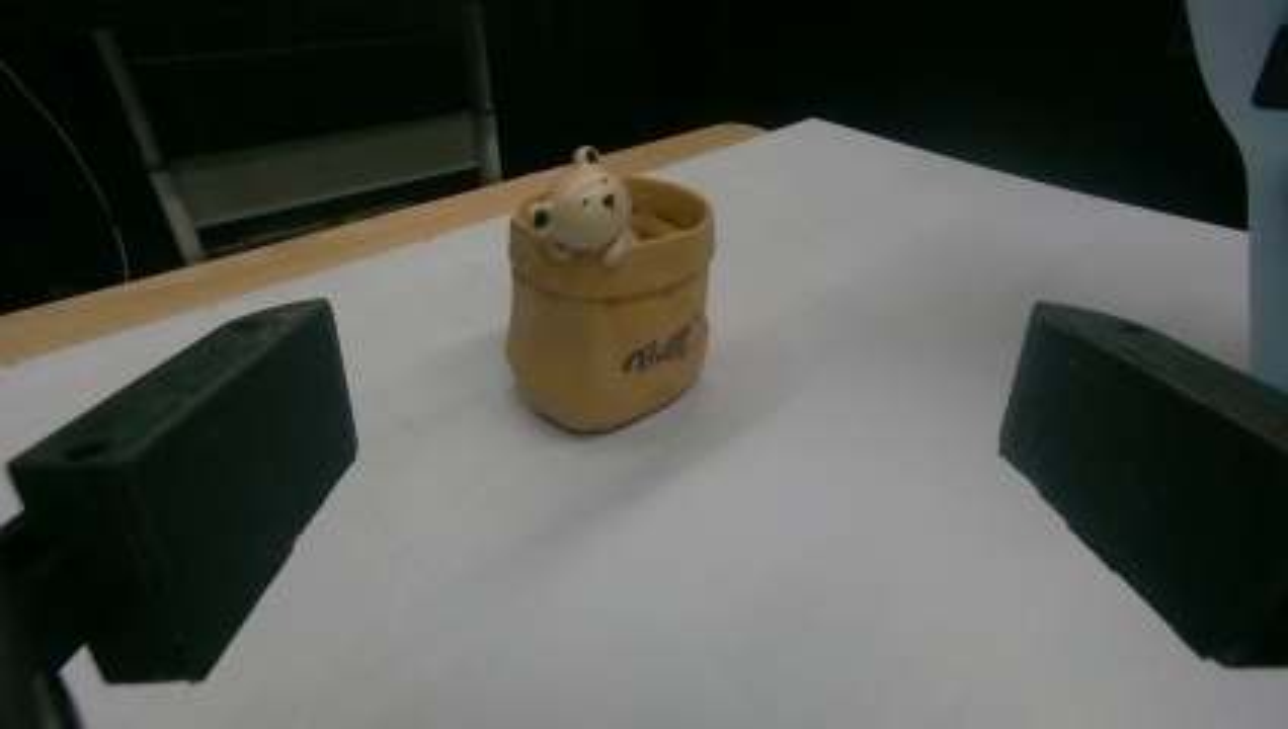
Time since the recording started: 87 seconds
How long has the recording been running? 87 seconds
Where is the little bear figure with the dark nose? It is at the rim of the tan container, peeking out over the edge.
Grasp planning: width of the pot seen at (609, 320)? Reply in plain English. The span of the pot seen at (609, 320) from edge to edge is 0.073 m.
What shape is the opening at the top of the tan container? The opening is round.
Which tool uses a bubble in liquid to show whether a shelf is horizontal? A spirit level
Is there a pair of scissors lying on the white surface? No, there are no scissors on the white surface.
